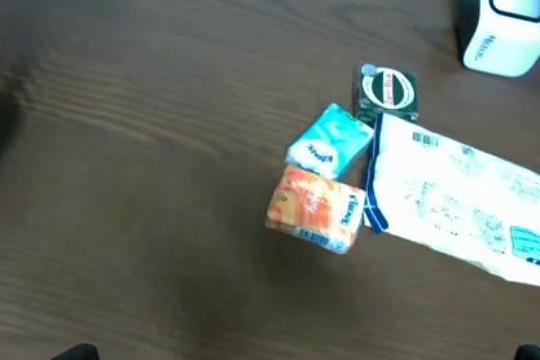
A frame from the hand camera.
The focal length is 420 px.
Looking at this photo, which side of the white scanner holds the teal packet at (326, 149), left or right? Answer in JSON.
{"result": "left"}

Suppose the image is mirrored across its vertical midline. Is the white scanner then left or right of centre? Answer in JSON.
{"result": "left"}

